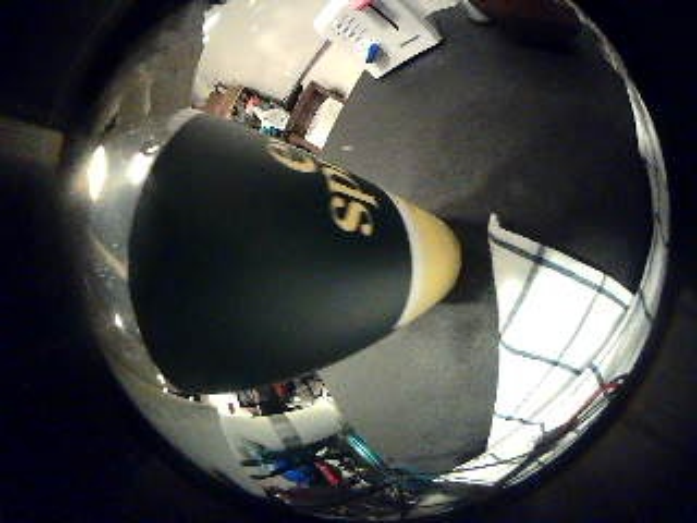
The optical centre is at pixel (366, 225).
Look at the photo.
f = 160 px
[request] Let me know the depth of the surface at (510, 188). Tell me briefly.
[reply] Somewhere near 0.096m.
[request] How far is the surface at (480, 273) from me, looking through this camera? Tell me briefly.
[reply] Close to 0.100m.
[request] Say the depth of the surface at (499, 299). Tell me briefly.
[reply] The depth is 0.074m.
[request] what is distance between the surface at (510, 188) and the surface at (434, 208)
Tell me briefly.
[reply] ~0.065m
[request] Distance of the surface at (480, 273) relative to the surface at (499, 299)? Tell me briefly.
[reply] Straight line: 0.028m.
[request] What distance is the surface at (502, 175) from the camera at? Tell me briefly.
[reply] 0.102m or so.
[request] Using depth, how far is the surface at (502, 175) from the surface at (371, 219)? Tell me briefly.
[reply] ~0.117m
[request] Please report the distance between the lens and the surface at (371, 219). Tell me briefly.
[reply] Approximately 0.052m.
